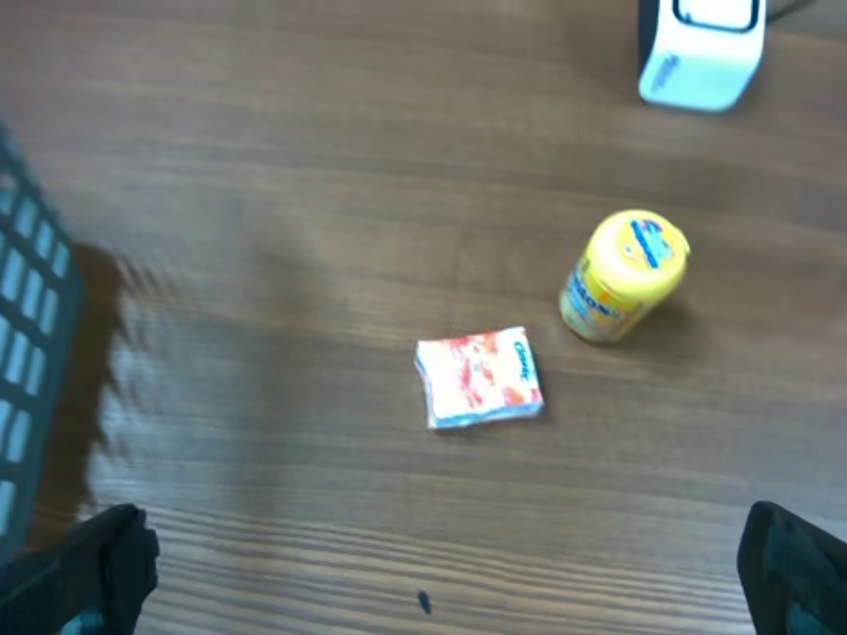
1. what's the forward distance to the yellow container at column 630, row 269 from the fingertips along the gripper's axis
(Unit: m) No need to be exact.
0.25
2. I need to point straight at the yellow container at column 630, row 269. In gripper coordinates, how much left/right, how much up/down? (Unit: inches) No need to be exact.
right by 4 / down by 2
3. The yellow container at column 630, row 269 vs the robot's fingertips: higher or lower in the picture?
higher
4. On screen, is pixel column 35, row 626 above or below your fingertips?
below
